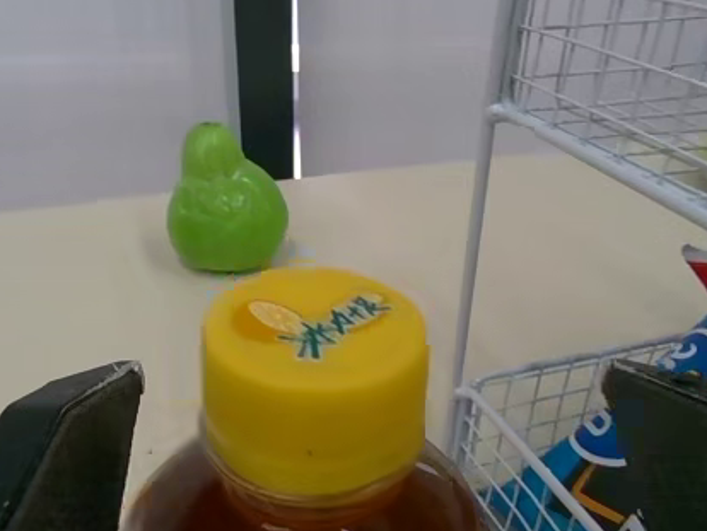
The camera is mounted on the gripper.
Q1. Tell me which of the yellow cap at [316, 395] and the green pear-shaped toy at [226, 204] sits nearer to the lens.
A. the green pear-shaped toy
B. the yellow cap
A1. B.

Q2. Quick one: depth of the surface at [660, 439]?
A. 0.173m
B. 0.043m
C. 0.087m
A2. C.

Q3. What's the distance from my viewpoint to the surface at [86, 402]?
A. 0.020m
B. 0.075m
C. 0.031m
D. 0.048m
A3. B.

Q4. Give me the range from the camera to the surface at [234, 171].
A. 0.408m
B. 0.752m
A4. A.

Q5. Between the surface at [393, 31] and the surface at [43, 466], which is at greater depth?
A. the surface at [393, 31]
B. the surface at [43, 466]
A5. A.

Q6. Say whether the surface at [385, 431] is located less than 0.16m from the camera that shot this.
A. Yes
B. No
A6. A.

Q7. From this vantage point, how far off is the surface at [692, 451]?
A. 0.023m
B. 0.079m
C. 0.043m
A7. B.

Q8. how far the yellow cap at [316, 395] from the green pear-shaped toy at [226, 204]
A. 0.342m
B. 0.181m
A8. A.

